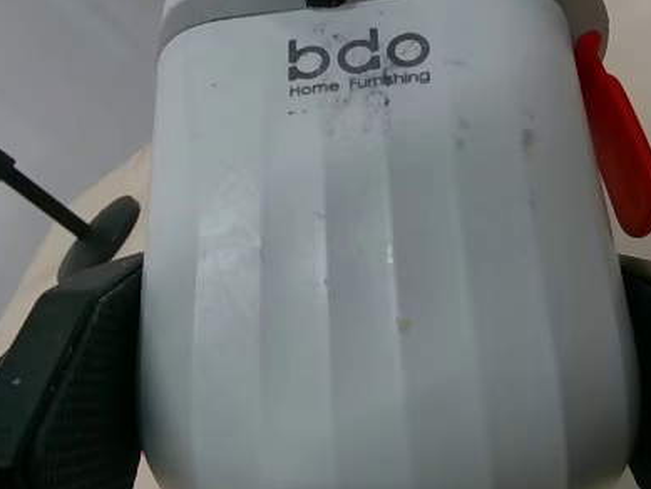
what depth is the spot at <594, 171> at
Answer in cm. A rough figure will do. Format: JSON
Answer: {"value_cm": 8}
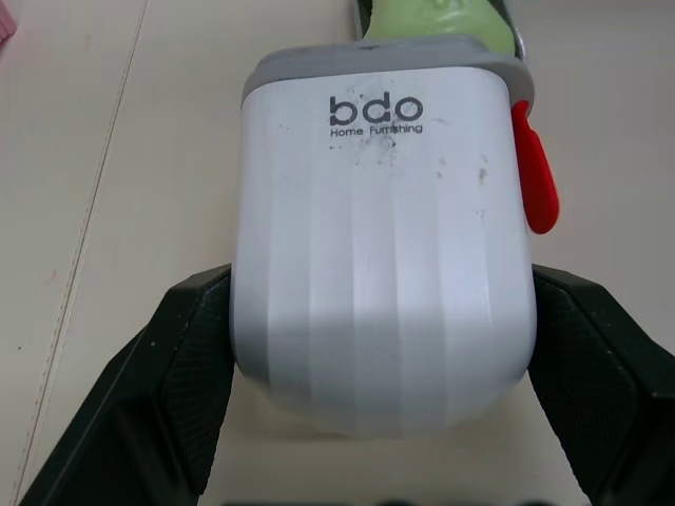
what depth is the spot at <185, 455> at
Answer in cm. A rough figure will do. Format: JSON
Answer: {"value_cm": 6}
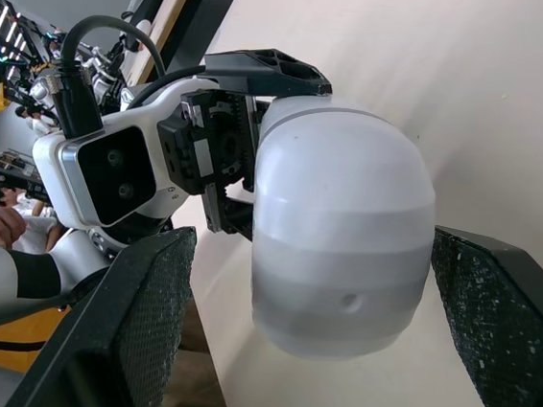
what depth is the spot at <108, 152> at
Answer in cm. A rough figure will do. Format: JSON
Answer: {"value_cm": 17}
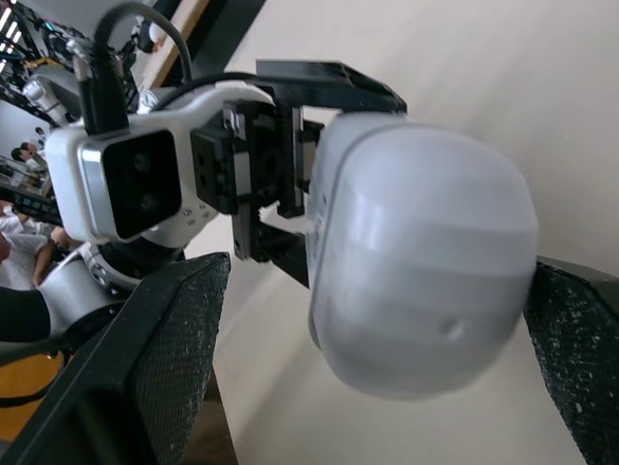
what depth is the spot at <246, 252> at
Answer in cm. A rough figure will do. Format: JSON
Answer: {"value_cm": 20}
